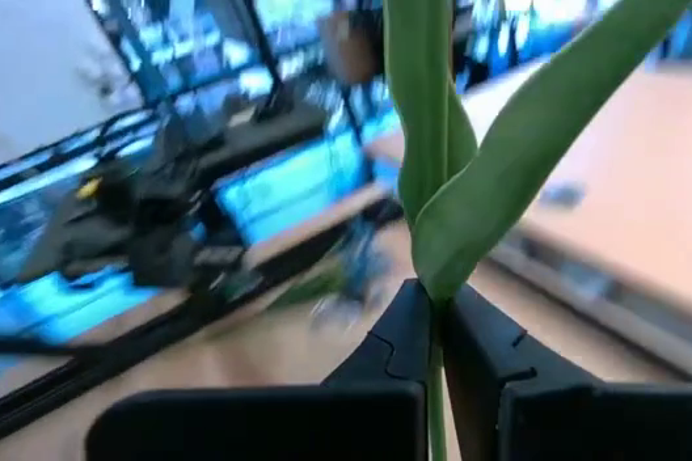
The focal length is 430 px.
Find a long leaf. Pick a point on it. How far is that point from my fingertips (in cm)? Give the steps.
Where the fingertips would meet: pixel (443, 298), depth ≈ 10.9 cm
Long leaf: pixel (479, 204), depth ≈ 9.5 cm
Forward = object depth - fingertip depth = 9.5 - 10.9 = -1.4 cm
Right of the fingertips ≈ 0.7 cm
Down from the fingertips ≈ -2.3 cm
Total distance = √(forward² + right² + down²) = √((-1.4)² + 0.7² + (-2.3)²) = 2.8 cm
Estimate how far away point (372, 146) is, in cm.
121.2
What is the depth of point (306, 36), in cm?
280.1
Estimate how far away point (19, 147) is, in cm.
248.6
